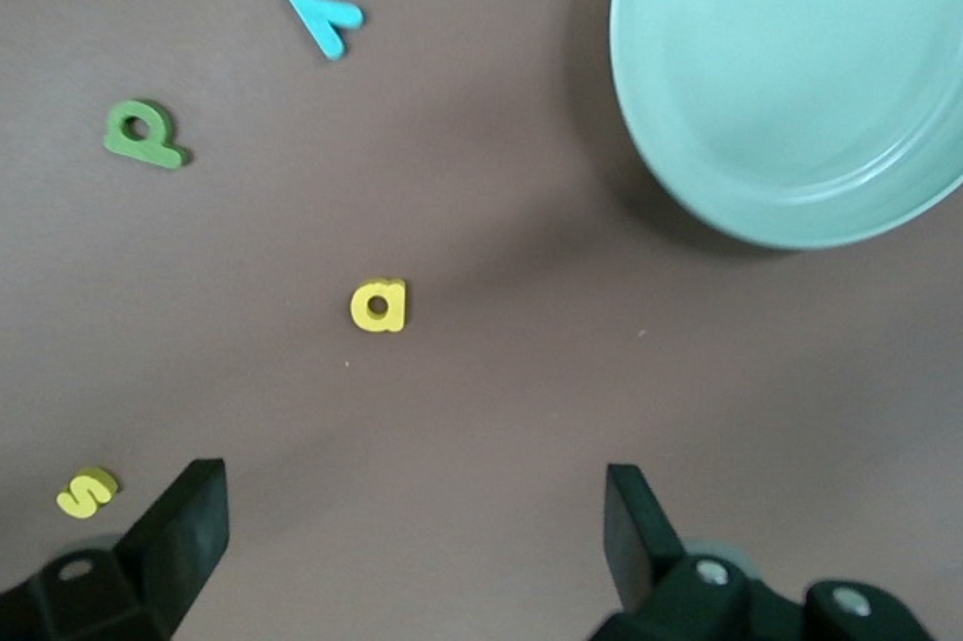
**How long is a straight line from the fingertips to the yellow letter at (380, 305)?**
15.2cm

